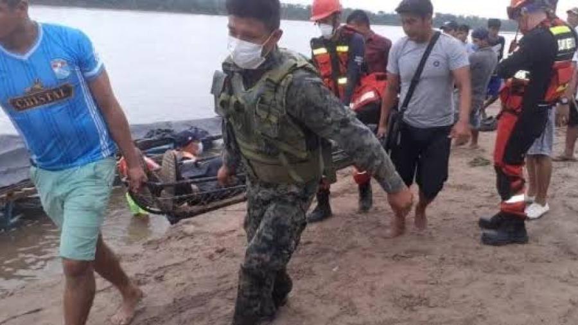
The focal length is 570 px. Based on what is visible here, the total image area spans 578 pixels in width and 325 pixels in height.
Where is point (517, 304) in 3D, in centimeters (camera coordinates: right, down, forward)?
(135, 84, 336)

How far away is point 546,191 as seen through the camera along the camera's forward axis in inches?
195

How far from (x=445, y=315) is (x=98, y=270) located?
2042 mm

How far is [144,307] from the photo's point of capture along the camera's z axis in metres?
3.81

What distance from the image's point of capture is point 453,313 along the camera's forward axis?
3.30 metres

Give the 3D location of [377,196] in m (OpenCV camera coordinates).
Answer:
(0.93, 0.35, 5.98)

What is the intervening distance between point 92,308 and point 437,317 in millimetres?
2320

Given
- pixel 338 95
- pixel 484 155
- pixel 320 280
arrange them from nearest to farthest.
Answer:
1. pixel 320 280
2. pixel 338 95
3. pixel 484 155

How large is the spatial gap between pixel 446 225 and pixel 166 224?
140 inches

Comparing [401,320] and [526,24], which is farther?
[526,24]

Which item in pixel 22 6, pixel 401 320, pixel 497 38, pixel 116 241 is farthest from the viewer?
pixel 497 38

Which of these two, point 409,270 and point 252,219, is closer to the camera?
point 252,219

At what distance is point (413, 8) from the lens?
396 centimetres

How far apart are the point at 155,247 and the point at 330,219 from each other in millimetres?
1739

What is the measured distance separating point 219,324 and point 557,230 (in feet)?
9.34

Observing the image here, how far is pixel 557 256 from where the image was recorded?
13.4 feet

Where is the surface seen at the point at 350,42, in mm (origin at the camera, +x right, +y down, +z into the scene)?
(531, -1027, 4891)

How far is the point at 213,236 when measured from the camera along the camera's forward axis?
18.1ft

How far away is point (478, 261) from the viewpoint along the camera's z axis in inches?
158

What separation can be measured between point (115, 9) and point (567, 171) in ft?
187

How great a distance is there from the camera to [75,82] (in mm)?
2824

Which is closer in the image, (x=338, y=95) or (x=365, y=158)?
(x=365, y=158)

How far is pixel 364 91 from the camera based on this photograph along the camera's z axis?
5039 millimetres
